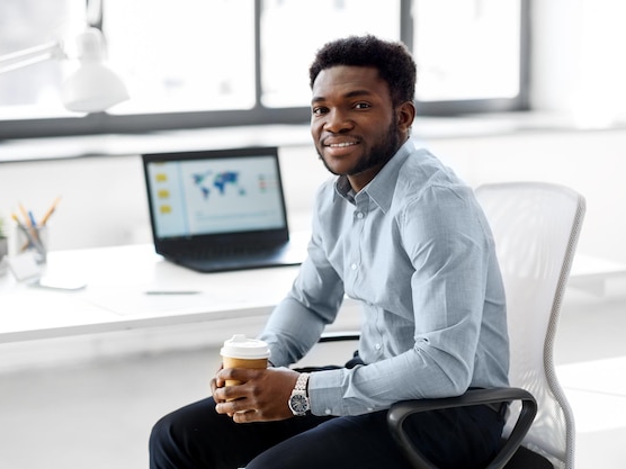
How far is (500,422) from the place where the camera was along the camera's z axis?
6.59 ft

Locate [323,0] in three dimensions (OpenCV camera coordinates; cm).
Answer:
(5, -108, 522)

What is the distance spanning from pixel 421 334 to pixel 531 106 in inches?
160

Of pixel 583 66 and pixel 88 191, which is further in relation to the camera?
pixel 583 66

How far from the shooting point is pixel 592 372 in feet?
13.9

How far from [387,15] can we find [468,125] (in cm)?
66

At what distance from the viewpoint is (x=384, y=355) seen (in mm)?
2046

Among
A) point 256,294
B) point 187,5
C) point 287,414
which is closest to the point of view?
point 287,414

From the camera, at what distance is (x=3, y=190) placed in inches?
161

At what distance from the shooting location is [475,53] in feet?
18.5

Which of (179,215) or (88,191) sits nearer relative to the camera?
(179,215)

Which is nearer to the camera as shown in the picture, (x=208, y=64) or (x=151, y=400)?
(x=151, y=400)

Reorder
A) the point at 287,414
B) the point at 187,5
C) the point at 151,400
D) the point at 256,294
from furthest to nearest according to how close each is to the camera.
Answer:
1. the point at 187,5
2. the point at 151,400
3. the point at 256,294
4. the point at 287,414

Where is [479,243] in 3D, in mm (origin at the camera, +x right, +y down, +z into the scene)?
(277, 15, 1887)

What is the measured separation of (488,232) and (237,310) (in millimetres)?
702

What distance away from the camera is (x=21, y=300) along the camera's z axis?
253 cm

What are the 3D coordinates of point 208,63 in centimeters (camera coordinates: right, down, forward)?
(-46, -76, 499)

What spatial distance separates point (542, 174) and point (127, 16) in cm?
198

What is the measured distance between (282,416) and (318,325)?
402 millimetres

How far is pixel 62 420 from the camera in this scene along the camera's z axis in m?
3.73

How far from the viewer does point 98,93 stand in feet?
8.77

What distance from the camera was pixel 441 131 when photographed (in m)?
5.02

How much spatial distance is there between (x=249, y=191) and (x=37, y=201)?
53.7 inches
